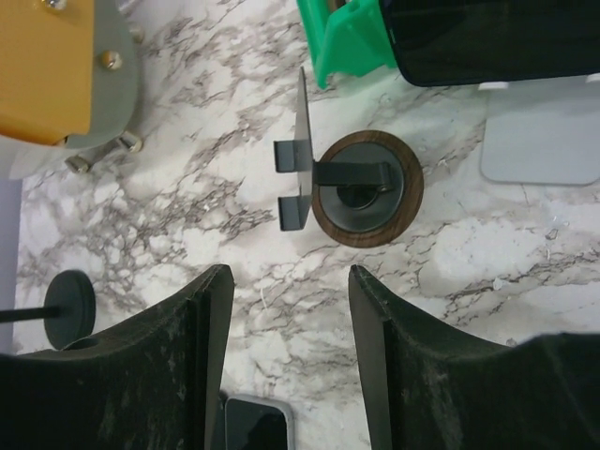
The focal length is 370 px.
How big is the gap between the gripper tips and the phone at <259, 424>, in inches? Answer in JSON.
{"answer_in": 9.0}
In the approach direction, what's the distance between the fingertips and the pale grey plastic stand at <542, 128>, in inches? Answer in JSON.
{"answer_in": 4.4}
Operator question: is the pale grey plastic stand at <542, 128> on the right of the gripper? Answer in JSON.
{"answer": true}
